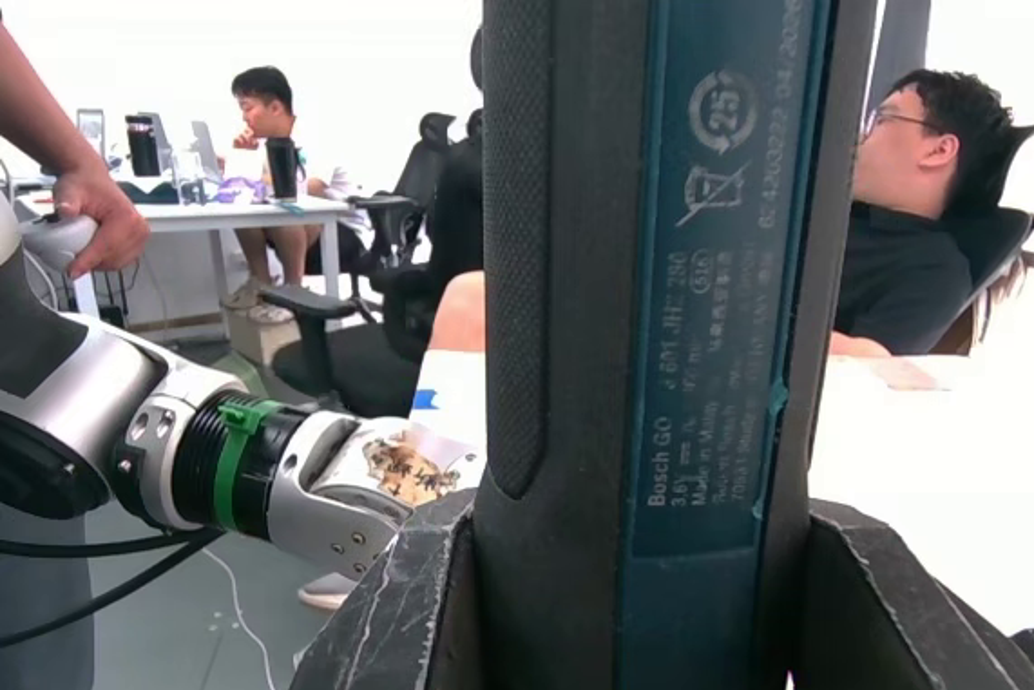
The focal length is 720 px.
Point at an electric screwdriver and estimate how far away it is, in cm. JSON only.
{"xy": [670, 143], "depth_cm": 5.8}
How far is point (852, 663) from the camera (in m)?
0.069
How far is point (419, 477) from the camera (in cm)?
26.2
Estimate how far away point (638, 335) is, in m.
0.062
